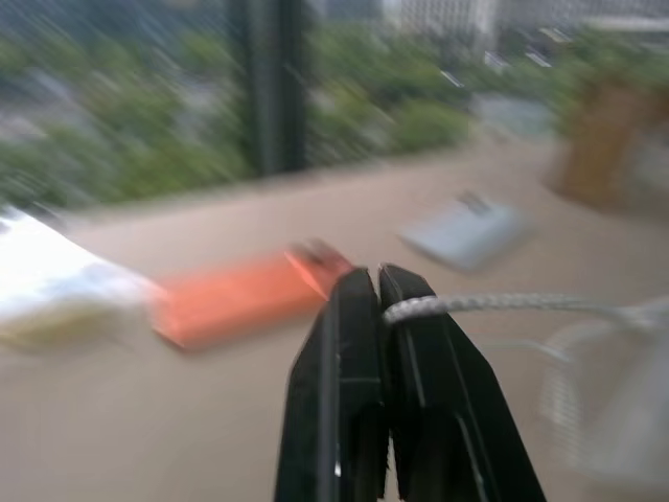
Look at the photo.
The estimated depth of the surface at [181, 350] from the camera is 12 in.
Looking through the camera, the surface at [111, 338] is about 12 in away.
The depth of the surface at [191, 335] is 12 in.
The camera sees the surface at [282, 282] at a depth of 15 in.
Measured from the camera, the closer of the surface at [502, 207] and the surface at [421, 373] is the surface at [421, 373].
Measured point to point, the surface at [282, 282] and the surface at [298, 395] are 12 in apart.
